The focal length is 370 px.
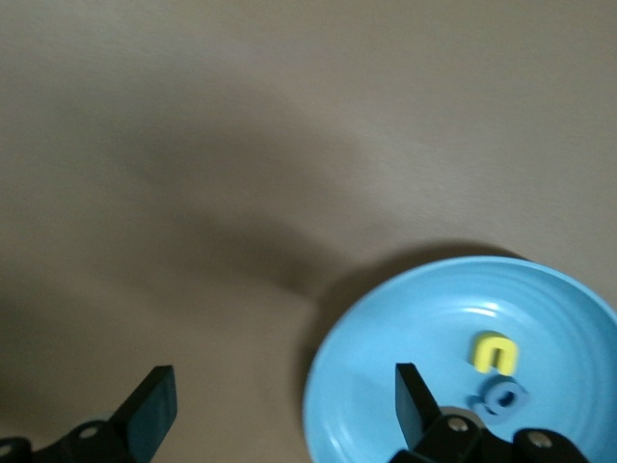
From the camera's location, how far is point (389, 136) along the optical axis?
0.215 meters

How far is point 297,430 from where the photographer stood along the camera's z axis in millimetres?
251

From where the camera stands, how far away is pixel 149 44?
210 millimetres

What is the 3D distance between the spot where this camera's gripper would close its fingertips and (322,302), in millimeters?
74

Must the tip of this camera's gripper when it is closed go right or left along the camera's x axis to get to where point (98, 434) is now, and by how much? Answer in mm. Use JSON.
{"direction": "left", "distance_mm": 48}

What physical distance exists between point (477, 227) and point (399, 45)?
0.114 meters

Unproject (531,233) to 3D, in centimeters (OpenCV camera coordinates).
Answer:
(13.2, 0.1, 22.2)

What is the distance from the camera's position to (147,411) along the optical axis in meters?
0.123

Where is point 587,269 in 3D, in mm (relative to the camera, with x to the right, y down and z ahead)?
(168, 22, 225)

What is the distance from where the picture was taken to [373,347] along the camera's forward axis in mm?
231

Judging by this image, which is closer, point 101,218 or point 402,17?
point 402,17

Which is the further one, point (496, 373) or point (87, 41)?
point (496, 373)

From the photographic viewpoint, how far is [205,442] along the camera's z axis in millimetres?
255

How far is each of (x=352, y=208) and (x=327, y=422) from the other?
5.32 inches

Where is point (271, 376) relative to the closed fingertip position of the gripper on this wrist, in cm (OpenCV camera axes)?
(-1.5, 3.5, 8.1)

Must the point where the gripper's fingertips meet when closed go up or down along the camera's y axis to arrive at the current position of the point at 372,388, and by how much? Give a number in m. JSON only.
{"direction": "down", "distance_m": 0.039}

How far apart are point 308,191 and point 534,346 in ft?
0.556

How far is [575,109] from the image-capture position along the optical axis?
209 mm

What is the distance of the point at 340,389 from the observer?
233 mm

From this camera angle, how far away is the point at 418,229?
22.4cm

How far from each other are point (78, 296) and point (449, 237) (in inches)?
9.34

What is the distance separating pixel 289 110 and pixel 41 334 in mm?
218

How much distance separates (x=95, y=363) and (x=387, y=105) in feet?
0.815

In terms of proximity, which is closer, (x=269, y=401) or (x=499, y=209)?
(x=499, y=209)

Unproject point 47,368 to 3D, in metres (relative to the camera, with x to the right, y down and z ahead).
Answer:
(-0.177, 0.092, 0.249)
